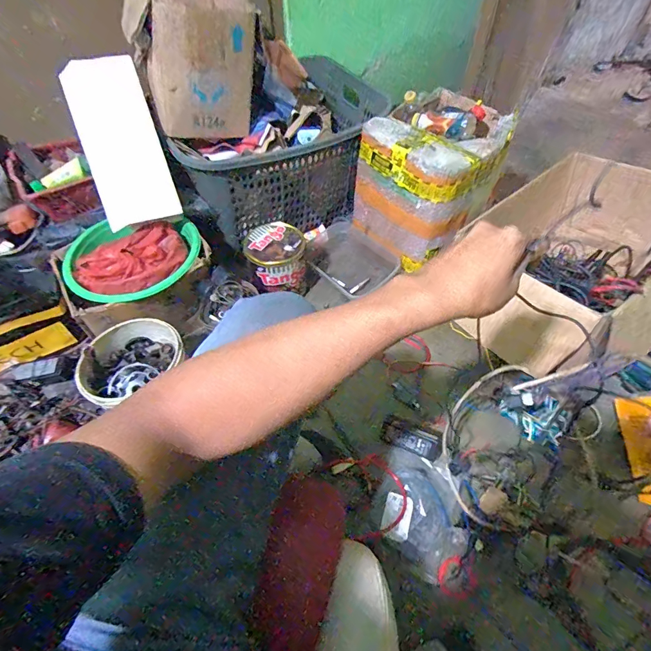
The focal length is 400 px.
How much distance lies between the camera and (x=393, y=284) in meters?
0.34

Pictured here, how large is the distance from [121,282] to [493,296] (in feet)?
2.29

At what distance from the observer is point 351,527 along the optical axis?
0.69 meters

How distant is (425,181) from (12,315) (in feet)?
2.85

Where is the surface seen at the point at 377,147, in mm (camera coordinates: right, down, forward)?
(114, -385, 864)

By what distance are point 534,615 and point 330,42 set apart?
55.56 inches

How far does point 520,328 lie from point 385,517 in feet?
1.43

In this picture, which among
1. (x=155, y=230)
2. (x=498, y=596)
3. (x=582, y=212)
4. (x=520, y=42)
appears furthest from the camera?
(x=520, y=42)

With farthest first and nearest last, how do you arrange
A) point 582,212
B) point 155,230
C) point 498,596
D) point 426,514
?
1. point 582,212
2. point 155,230
3. point 426,514
4. point 498,596

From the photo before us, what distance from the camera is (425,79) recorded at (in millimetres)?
1339

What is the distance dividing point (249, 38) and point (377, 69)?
2.106 ft

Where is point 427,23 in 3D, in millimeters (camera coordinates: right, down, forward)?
(317, -938, 1238)

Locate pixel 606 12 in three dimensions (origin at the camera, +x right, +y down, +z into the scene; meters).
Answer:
(1.161, -1.293, 1.647)

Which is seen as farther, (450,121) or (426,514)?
(450,121)

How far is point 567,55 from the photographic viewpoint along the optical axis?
1.73 m

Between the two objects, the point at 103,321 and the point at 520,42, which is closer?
the point at 103,321

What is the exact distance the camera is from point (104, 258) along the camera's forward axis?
0.79m

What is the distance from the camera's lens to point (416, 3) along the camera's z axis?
118.9cm

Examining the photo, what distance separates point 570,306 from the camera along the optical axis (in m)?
0.71

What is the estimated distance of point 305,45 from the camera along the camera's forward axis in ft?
3.78

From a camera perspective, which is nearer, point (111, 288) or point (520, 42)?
point (111, 288)

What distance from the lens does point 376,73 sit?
1.29 meters

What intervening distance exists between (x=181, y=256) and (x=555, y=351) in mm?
755
